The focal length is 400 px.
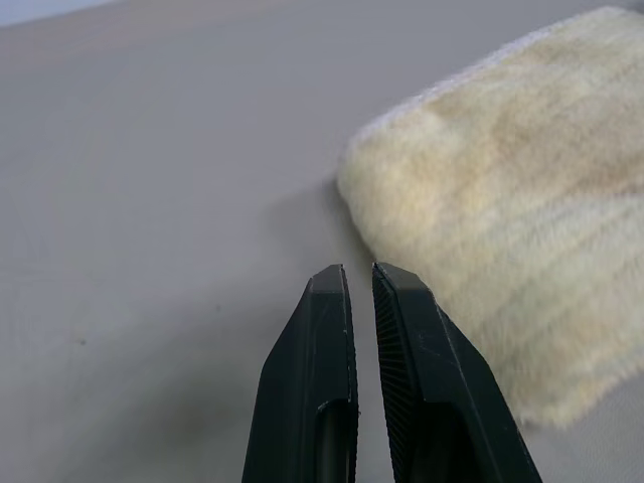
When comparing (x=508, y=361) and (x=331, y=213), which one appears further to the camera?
(x=331, y=213)

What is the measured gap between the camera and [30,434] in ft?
0.413

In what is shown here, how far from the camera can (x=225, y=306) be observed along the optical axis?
15.5 centimetres

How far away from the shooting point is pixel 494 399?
2.41 inches

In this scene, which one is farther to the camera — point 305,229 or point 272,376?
point 305,229

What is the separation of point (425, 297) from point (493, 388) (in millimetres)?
20

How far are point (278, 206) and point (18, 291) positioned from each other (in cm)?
12.0

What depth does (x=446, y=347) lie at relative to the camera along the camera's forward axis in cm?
6.7

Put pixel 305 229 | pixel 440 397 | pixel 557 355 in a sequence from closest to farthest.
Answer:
pixel 440 397, pixel 557 355, pixel 305 229

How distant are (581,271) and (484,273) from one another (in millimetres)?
28

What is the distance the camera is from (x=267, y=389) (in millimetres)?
62

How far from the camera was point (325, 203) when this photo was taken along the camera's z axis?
0.628ft

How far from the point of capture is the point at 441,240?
0.136m

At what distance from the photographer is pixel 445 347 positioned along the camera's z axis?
0.067 meters

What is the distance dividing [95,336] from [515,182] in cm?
16.9

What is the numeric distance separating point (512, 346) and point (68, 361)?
0.152 m

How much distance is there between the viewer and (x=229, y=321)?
149mm

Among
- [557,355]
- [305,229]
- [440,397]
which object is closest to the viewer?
[440,397]

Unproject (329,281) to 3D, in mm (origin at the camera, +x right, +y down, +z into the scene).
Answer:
(2, 8, 88)

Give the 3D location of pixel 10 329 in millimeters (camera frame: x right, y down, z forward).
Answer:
(-125, 35, 157)

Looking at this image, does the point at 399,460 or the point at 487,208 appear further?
the point at 487,208

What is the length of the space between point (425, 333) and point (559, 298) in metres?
0.072

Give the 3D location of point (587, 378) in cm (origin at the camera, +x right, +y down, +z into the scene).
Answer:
(7.8, 4.0, 11.5)
